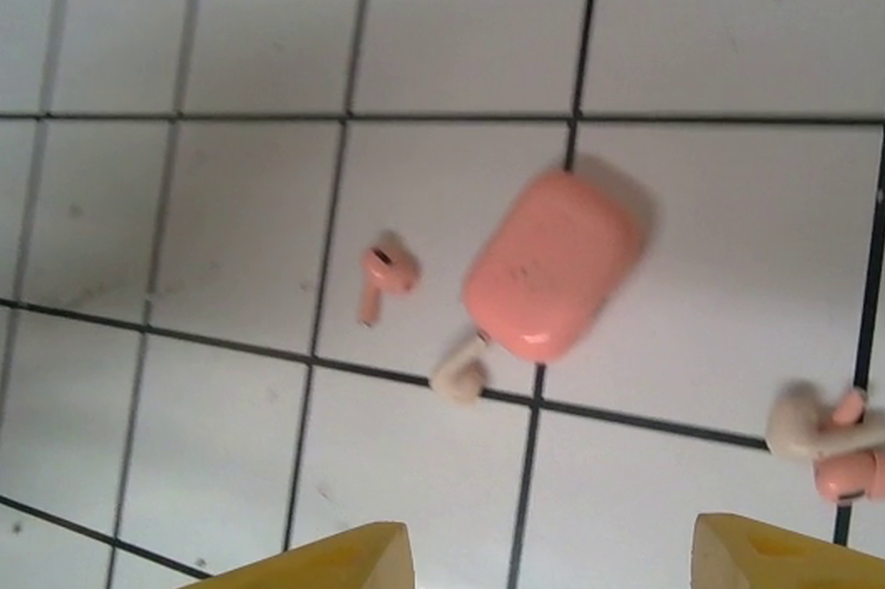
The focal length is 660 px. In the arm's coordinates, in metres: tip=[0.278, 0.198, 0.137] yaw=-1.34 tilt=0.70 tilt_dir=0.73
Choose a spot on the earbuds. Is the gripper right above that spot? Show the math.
Earbuds: at (385, 280)
Where the gripper would land: (699, 467)
Offset right in the picture ≈ -0.108 m
Offset up in the picture ≈ 0.068 m
Picture right, in the arm's axes = (cos(yaw), sin(yaw)) = (cos(-1.34), sin(-1.34)) = (0.229, -0.973)
Picture up, in the arm's axes = (-sin(yaw), cos(yaw)) = (0.973, 0.229)
Move = offset right × picture right + offset up × picture up = -0.108 × (0.229, -0.973) + 0.068 × (0.973, 0.229) = (0.041, 0.121) m
New position = tip + move = (0.278, 0.198) + (0.041, 0.121) = (0.319, 0.319) m
Length of the move = √(0.041² + 0.121²) = 0.128 m
Lined up (within 0.02 m)? 0.128 ≥ 0.02, so no
